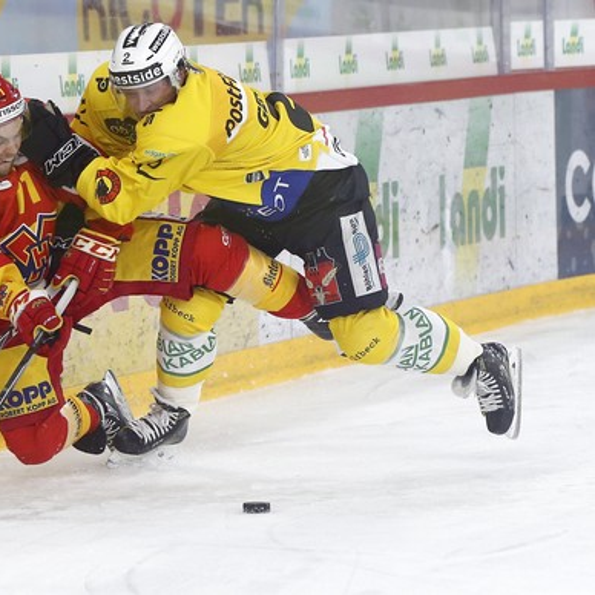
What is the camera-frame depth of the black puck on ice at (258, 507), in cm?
871.9
